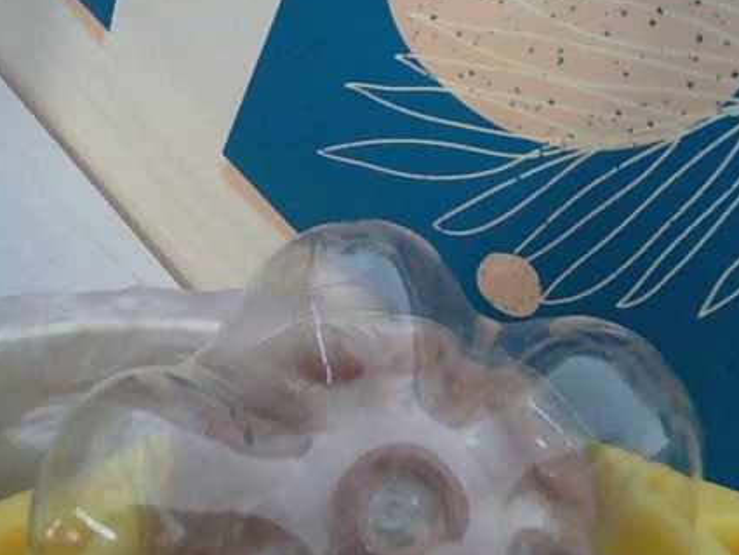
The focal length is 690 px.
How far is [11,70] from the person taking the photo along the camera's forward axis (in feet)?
1.836

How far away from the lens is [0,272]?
0.464m

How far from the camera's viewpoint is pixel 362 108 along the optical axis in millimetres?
352

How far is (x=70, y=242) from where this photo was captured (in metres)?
0.499

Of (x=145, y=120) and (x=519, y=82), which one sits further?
(x=145, y=120)

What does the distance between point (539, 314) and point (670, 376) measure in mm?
67

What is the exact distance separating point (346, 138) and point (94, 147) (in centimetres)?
25.8

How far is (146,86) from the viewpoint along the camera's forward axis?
0.457 m

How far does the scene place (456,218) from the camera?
1.128ft

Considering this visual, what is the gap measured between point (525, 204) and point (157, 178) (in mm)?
290

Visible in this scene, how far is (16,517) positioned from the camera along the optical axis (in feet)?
0.237

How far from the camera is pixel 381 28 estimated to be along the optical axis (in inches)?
12.77

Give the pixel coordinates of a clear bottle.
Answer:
(383, 484)

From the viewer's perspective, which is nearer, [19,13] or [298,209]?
[298,209]

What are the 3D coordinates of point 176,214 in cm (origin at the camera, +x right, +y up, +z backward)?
(-14.0, 4.6, -49.6)

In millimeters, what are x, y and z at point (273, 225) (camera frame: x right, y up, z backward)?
(-61, 33, -434)

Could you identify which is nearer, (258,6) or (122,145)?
(258,6)

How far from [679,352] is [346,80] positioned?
0.678ft
